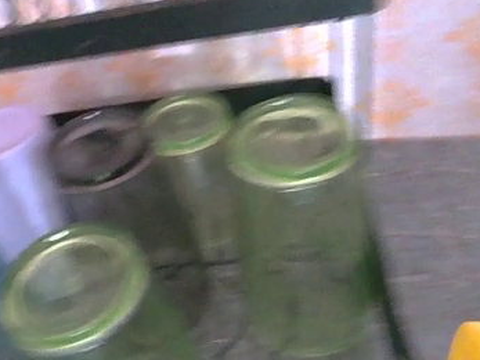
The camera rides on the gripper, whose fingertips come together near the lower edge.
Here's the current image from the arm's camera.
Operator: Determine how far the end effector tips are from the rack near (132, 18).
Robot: roughly 14.5 centimetres
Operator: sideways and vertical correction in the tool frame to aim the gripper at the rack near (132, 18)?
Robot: 1.8 centimetres to the left, 2.5 centimetres up
